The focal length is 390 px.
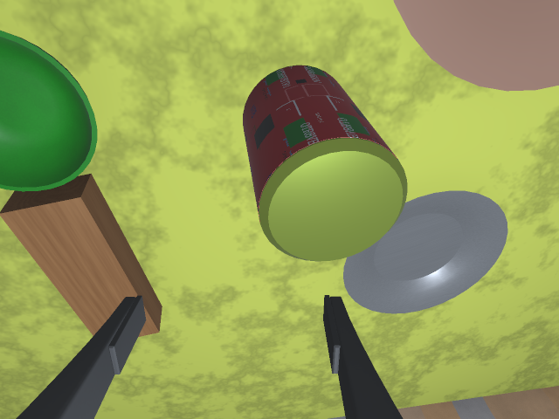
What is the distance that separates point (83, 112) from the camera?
23.2 cm

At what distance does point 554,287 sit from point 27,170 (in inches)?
21.15

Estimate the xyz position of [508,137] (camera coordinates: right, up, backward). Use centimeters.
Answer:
(18.4, 5.8, -31.0)

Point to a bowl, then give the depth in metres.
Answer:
(41,120), 0.242 metres

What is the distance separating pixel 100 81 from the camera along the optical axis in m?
0.24

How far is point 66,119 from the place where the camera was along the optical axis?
0.24 metres

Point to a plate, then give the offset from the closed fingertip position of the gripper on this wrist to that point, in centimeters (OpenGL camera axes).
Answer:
[428,253], offset (16.4, -0.2, -21.5)

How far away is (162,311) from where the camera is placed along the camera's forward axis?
1.225ft

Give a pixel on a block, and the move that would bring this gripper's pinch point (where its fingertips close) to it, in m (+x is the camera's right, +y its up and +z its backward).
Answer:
(81, 250), offset (-0.124, 0.011, -0.118)

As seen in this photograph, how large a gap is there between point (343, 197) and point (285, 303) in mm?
238

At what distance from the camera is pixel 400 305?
400 millimetres

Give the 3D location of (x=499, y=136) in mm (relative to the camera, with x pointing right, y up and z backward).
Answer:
(176, 58, -308)

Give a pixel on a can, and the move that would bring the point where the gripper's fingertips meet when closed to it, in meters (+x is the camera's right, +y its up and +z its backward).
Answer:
(319,167), offset (0.036, 0.059, -0.009)

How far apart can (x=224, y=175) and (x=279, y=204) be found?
124mm

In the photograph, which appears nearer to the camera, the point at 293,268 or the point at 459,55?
the point at 459,55

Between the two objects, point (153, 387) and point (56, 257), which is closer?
point (56, 257)

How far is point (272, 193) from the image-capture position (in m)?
0.17

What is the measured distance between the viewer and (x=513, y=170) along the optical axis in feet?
1.09

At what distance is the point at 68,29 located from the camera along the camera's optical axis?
0.715 ft

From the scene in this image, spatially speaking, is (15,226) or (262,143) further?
(15,226)

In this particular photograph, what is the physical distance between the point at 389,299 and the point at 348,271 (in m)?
0.07
